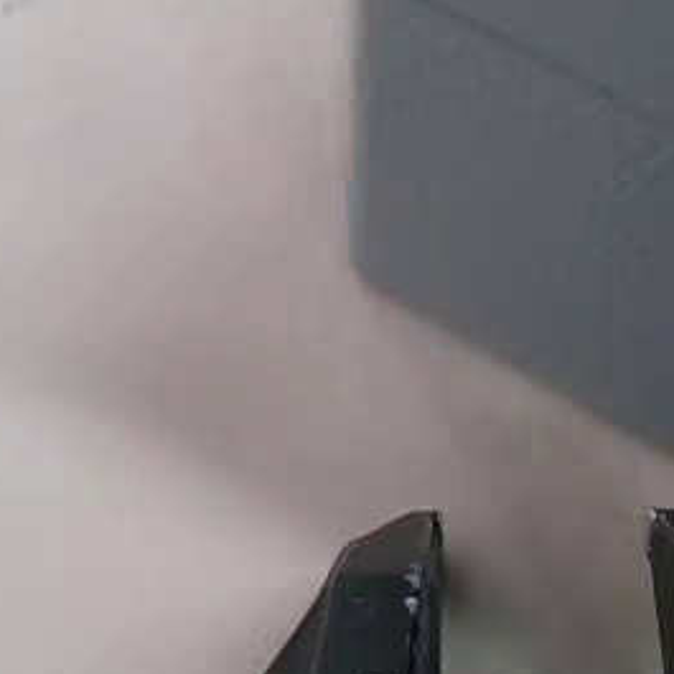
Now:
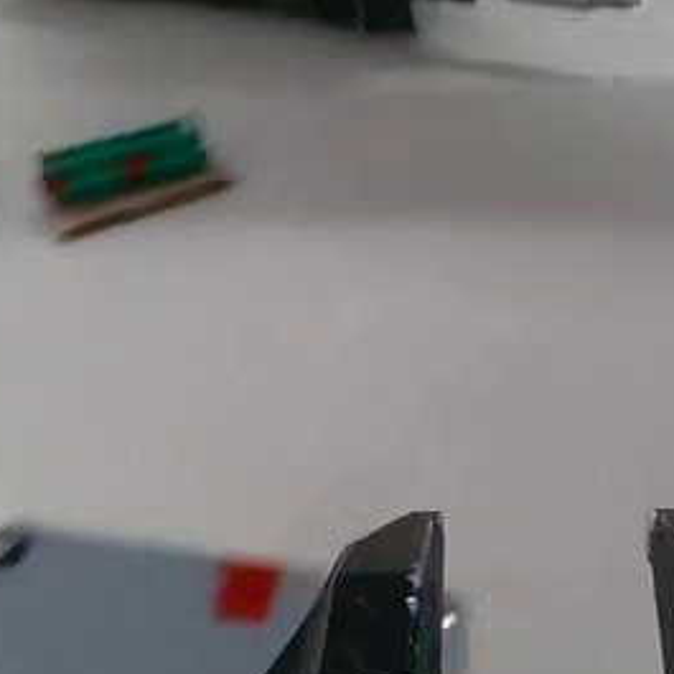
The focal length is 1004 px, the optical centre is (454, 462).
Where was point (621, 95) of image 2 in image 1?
out of view
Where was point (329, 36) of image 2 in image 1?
out of view
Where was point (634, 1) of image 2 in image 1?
out of view
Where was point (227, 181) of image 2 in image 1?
out of view
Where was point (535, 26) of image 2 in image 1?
out of view
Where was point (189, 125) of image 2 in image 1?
out of view
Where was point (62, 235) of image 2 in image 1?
out of view
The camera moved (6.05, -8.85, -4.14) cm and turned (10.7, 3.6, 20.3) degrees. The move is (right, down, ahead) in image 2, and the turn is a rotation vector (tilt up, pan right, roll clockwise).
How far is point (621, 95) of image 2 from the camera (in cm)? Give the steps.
Same point in image 1: out of view, so can't triangulate
Estimated depth ~ 32.7 cm
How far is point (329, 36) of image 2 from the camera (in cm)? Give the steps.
Same point in image 1: out of view, so can't triangulate
Estimated depth ~ 35.2 cm
